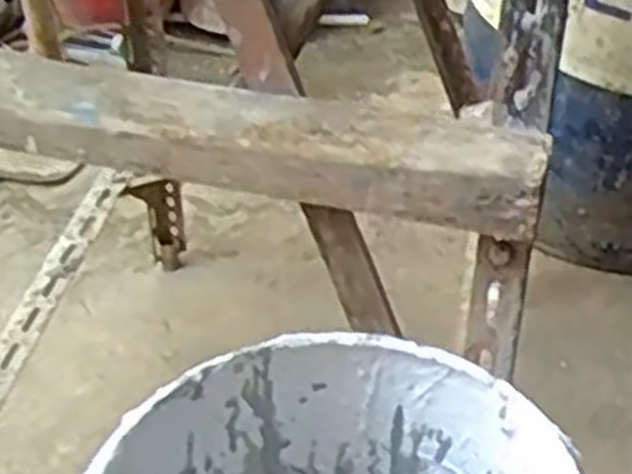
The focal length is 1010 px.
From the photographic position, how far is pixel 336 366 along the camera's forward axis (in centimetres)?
41.9

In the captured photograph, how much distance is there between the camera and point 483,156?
591mm

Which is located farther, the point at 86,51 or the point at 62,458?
the point at 86,51

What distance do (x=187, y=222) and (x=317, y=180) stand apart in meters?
0.953

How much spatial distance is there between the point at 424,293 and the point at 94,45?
83.5 centimetres

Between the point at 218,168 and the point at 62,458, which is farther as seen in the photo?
the point at 62,458

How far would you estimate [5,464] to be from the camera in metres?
1.194

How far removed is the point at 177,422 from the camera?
1.299 feet

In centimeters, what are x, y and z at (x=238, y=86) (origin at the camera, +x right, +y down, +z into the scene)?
(-4.6, -9.0, 62.8)

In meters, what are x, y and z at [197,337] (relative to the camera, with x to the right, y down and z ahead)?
(-0.157, 0.136, 1.366)

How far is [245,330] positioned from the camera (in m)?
1.443

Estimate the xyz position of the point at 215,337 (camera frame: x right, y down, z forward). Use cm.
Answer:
(-13.7, 13.9, 139.4)

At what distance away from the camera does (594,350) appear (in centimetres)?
134.9

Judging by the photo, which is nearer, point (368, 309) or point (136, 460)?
point (136, 460)

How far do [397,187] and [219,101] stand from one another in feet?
0.396

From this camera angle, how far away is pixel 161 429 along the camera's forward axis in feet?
1.277

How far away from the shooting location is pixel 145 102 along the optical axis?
24.57 inches

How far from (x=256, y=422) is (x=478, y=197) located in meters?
0.223

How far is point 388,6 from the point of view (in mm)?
2192

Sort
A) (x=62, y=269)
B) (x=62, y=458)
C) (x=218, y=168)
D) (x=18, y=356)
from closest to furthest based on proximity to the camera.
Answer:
(x=218, y=168)
(x=18, y=356)
(x=62, y=269)
(x=62, y=458)

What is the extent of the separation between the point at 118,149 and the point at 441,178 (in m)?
0.193

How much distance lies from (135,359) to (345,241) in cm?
75.7

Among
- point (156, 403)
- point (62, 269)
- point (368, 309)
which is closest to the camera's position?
point (156, 403)
